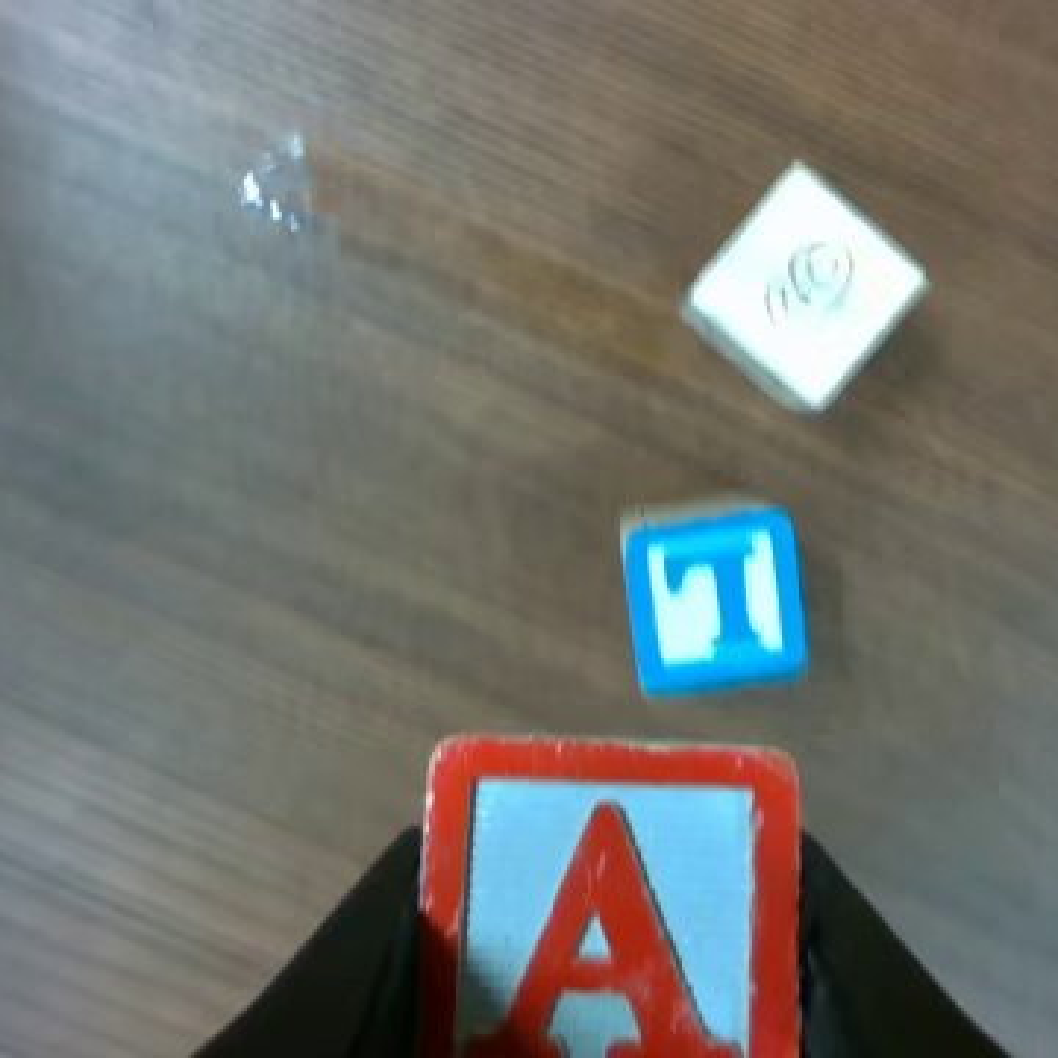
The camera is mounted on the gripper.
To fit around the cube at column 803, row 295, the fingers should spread 31 mm.
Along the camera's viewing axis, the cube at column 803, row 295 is 164 mm out.
